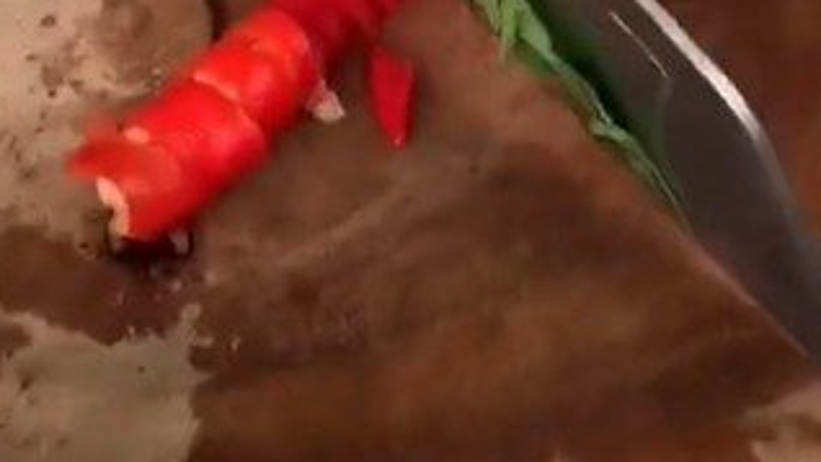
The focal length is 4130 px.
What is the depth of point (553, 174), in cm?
58.6
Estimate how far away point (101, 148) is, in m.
0.573
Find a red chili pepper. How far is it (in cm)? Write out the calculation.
Position in the image: (200, 132)
Opposite edges: (145, 104), (256, 163)
Span in the image = √((256 − 145)² + (163 − 104)²) = 126 px
Physical span ≈ 1.8 cm
Depth = focal length × physical span ÷ span in the image = 4130 × 1.8 ÷ 126 = 59.0 cm
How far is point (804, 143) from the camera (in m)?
0.587
